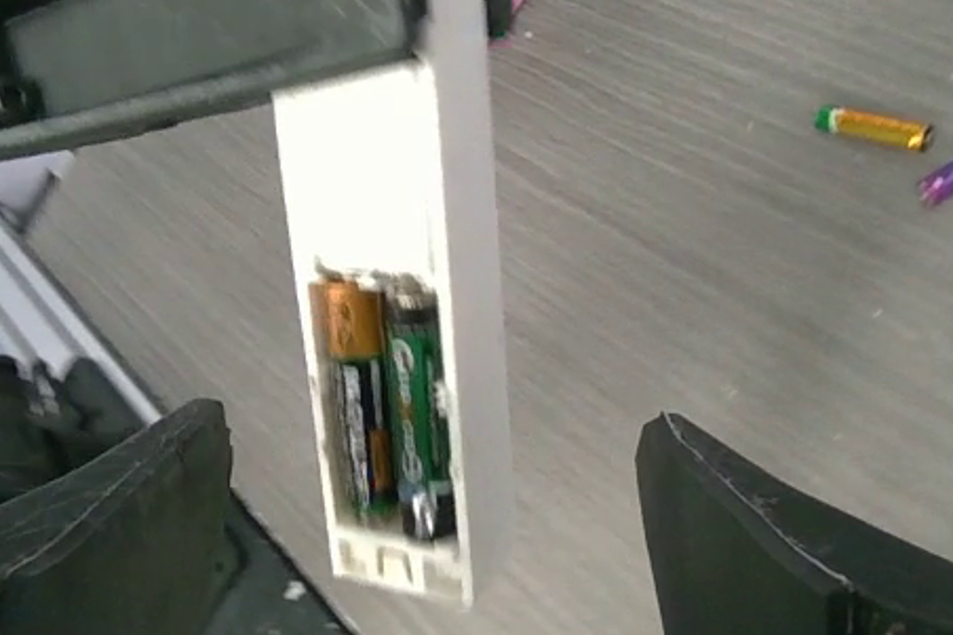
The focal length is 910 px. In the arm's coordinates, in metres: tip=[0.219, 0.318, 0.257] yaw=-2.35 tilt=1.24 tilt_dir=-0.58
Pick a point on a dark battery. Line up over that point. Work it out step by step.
Dark battery: pixel (348, 306)
Going straight down, the gripper lands at: (431, 424)
Offset right in the picture ~ -0.008 m
Offset up in the picture ~ 0.018 m
Picture right, in the arm's axes = (cos(yaw), sin(yaw)) = (cos(-2.35), sin(-2.35)) = (-0.703, -0.711)
Picture up, in the arm's axes = (-sin(yaw), cos(yaw)) = (0.711, -0.703)
Move = offset right * picture right + offset up * picture up = -0.008 * (-0.703, -0.711) + 0.018 * (0.711, -0.703) = (0.018, -0.007) m
Target = tip + move = (0.219, 0.318) + (0.018, -0.007) = (0.237, 0.311) m
Length of the move = sqrt(0.018**2 + (-0.007)**2) = 0.019 m
Lined up already (within 0.02 m)? 0.019 < 0.02, so yes
